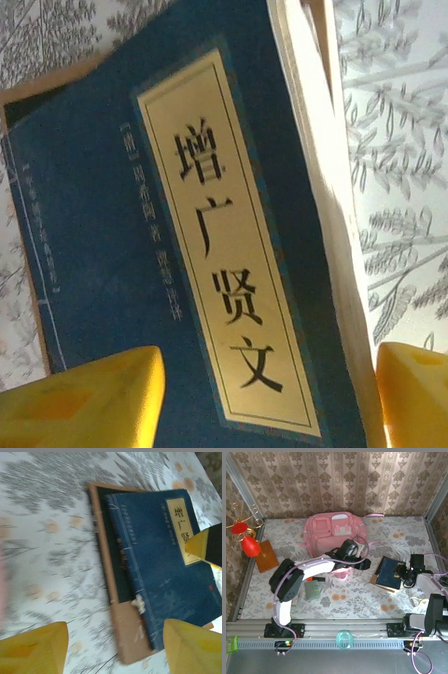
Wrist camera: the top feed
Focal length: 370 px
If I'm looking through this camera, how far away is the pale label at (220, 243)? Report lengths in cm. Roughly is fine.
9 centimetres
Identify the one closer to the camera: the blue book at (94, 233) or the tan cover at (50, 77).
the blue book
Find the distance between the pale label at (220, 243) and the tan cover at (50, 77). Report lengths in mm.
108 millimetres
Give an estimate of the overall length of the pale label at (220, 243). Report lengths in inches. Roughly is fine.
4 inches
